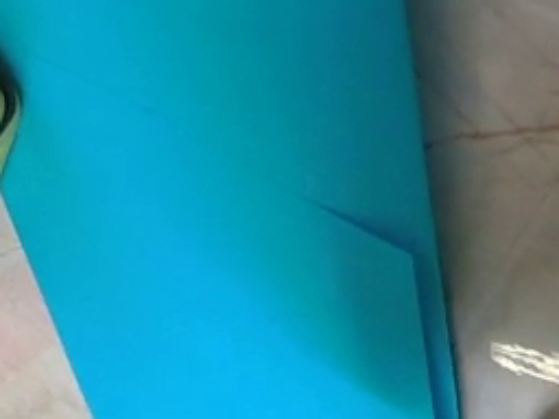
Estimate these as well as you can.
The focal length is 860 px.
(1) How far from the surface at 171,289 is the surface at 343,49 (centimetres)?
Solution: Looks like 6.3 centimetres.
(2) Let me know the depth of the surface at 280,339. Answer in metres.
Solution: It's 0.113 metres away.
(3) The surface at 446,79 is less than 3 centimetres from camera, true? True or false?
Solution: False
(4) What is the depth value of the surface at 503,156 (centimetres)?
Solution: I'd say 7.1 centimetres.
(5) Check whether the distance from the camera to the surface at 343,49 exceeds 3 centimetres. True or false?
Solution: True
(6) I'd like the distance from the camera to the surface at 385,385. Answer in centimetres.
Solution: I'd say 10.1 centimetres.
